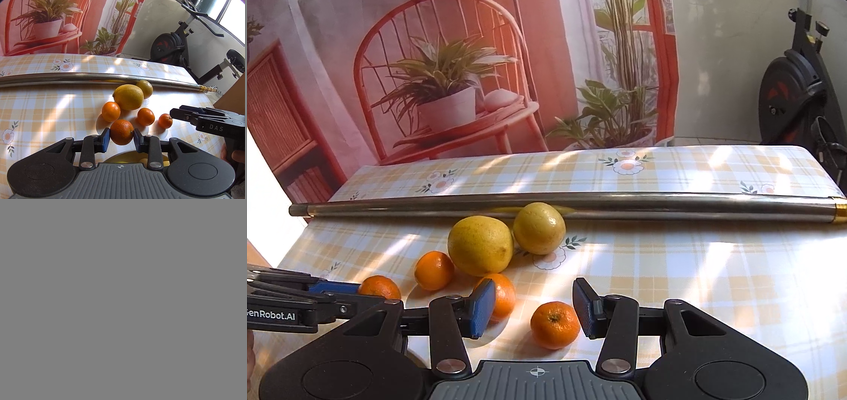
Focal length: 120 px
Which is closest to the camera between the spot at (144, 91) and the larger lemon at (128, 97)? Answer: When the spot at (144, 91) and the larger lemon at (128, 97) are compared by distance to the camera, the closer is the larger lemon at (128, 97).
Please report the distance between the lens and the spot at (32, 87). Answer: The estimated depth of the spot at (32, 87) from the camera is 21.0 cm.
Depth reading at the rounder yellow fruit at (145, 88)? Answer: In camera coordinates, the rounder yellow fruit at (145, 88) has a depth of 27.3 cm.
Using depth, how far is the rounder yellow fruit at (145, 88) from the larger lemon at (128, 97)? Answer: distance from the rounder yellow fruit at (145, 88) to the larger lemon at (128, 97) is roughly 6.4 cm
